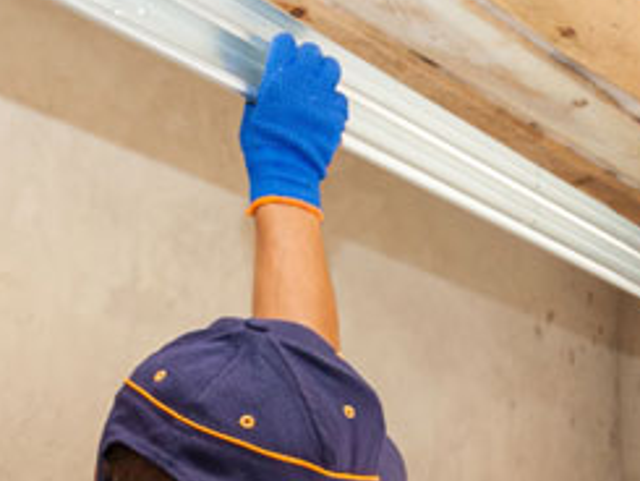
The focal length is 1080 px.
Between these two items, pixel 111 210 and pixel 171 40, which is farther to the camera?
pixel 111 210

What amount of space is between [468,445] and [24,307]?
1228 millimetres

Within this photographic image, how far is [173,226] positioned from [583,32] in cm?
86

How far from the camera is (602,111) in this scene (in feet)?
7.78

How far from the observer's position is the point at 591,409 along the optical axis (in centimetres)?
304

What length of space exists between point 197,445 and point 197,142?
1431 mm

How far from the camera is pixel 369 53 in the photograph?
2200 millimetres

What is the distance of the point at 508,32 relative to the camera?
207 centimetres

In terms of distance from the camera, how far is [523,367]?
2820 mm

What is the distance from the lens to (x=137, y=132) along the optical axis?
204 centimetres

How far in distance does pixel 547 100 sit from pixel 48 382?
1.21 meters

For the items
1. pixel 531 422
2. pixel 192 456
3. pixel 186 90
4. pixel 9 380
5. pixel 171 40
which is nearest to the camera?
pixel 192 456

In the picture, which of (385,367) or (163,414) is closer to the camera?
(163,414)

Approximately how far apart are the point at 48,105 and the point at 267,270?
0.88m

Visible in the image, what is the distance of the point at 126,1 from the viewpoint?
1.04 m

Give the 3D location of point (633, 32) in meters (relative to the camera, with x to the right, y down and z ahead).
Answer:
(0.60, -0.39, 2.02)

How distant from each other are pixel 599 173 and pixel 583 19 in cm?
81

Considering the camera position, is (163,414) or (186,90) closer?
(163,414)

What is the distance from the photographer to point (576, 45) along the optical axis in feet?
6.86

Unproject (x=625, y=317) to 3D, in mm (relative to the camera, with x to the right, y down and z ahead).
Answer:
(933, 235, 3220)

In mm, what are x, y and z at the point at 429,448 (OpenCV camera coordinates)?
(257, 482, 2473)

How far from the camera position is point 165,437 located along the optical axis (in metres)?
0.77

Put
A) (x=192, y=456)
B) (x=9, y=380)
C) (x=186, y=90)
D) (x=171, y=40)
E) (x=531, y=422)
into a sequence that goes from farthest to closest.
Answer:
(x=531, y=422), (x=186, y=90), (x=9, y=380), (x=171, y=40), (x=192, y=456)
